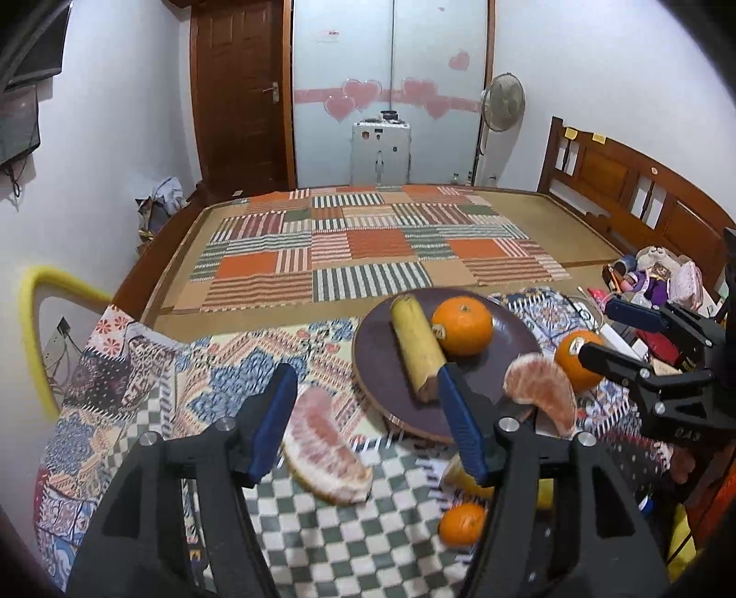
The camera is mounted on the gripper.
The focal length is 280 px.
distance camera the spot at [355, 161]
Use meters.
1.613 meters

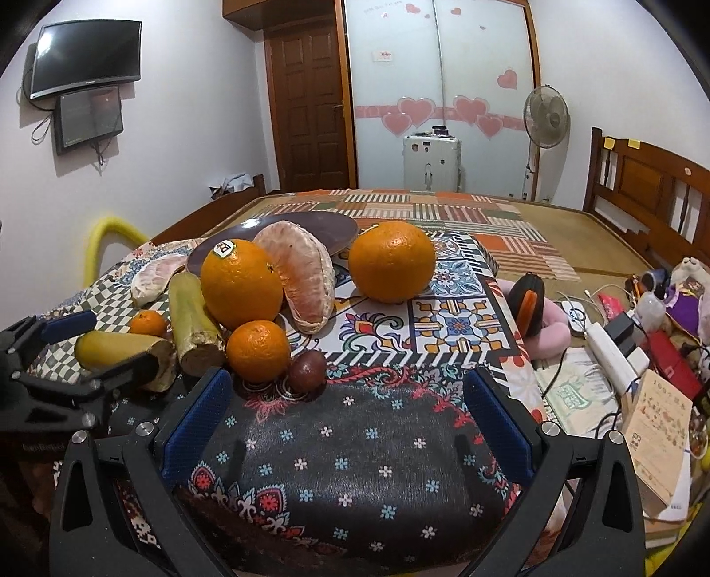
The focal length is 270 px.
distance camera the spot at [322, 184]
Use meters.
2.714 meters

